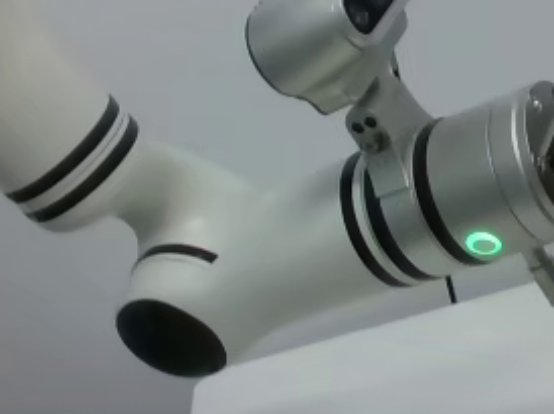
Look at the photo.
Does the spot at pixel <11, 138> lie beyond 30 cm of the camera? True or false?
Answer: true
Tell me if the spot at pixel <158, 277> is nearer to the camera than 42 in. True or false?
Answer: true
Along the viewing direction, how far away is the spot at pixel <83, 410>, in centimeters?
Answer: 89.0
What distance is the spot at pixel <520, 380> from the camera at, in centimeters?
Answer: 69.9
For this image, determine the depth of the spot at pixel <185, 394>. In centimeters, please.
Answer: 88.8
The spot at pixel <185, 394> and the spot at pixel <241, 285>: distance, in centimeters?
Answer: 32.9
